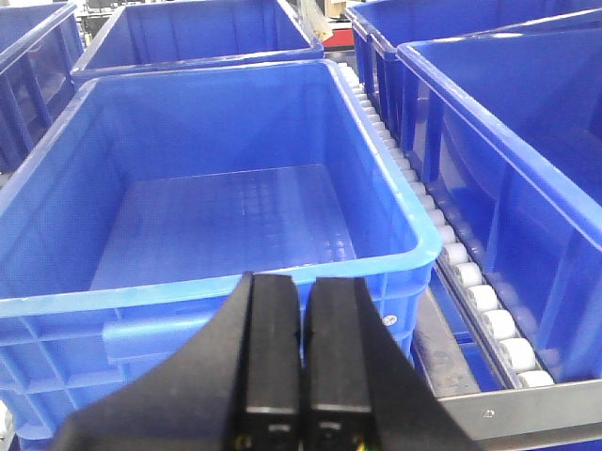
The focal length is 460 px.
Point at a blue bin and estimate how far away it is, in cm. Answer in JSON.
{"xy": [210, 33], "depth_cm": 105.5}
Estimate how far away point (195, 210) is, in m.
0.615
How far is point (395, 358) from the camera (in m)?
0.091
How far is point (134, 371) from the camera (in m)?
0.302
